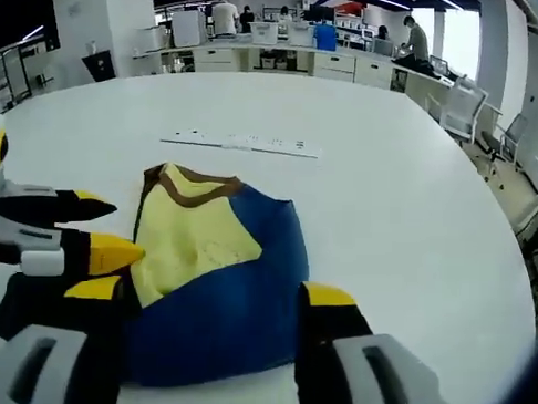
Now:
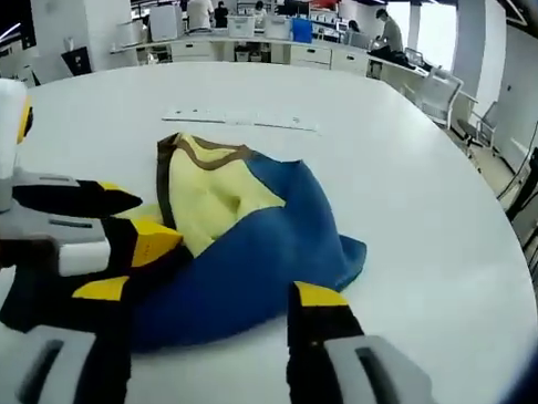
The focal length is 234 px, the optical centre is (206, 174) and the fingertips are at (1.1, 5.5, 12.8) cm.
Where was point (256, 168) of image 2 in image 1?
[239, 207]
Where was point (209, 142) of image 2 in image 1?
[197, 173]
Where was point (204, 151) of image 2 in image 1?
[189, 183]
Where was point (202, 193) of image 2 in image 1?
[172, 234]
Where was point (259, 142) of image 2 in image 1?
[253, 172]
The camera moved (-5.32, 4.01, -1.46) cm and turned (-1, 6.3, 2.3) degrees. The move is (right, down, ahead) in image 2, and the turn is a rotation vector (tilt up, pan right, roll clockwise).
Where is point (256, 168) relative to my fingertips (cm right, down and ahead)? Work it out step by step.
In image 1: (239, 207)
Lens distortion: small
Without the rotation = (239, 207) rotated by (1, -6.3, -2.3) degrees = (214, 202)
Shift in x = 214 - 256 = -42 px
Pixels from centre = 214 - 206 = 8 px
Depth = (focal length · move right - pixels from centre · move ahead) / shift = (234 · (-5.32) - 8 · (-1.46)) / (-42) = (-1244.88 - (-11.68)) / (-42) = -1233.2 / (-42) = 29.4 cm
Right of the camera = (x - centre x) · depth / focal length = (256 - 206) · 29.4 / 234 = 6.3 cm
Down from the camera = (y - centre y) · depth / focal length = (168 - 174) · 29.4 / 234 = -0.8 cm
Offset = (right, down, depth) - fingertips = (6.3, -0.8, 29.4) - (1.1, 5.5, 12.8) = (5.2, -6.3, 16.6) cm
Between the fingers? no
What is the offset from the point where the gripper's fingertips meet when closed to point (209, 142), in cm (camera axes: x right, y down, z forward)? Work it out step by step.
In image 1: (197, 173)
Lens distortion: small
Without the rotation = (197, 173) rotated by (1, -6.3, -2.3) degrees = (171, 170)
Shift in x = 171 - 209 = -38 px
Pixels from centre = 171 - 206 = -35 px
Depth = (focal length · move right - pixels from centre · move ahead) / shift = (234 · (-5.32) - (-35) · (-1.46)) / (-38) = (-1244.88 - 51.1) / (-38) = -1295.98 / (-38) = 34.1 cm
Right of the camera ≈ 0.5 cm
Down from the camera ≈ -4.8 cm
Offset = (right, down, depth) - fingertips = (0.5, -4.8, 34.1) - (1.1, 5.5, 12.8) = (-0.6, -10.3, 21.3) cm
Between the fingers? no
